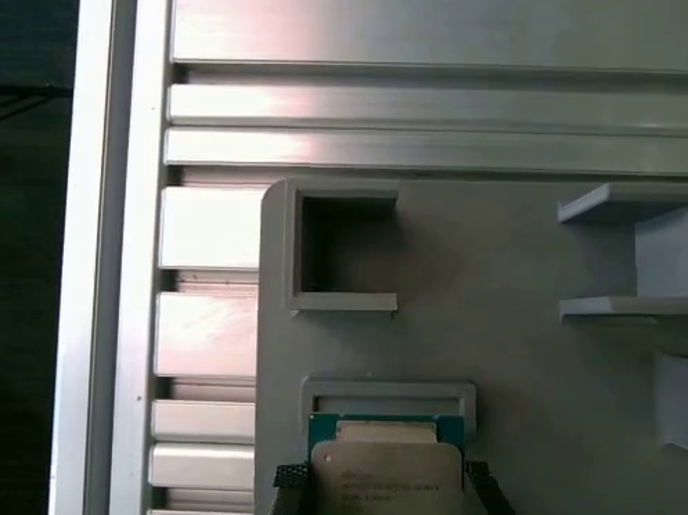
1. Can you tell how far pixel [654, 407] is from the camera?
The camera is 19.0 cm from pixel [654, 407].
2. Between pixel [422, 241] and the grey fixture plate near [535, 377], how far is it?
I get 6.2 cm.
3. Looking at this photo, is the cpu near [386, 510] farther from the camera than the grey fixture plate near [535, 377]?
nope
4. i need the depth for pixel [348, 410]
Around 18.2 cm.
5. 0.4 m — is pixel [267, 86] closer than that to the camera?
yep
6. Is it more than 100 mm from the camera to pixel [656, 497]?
yep
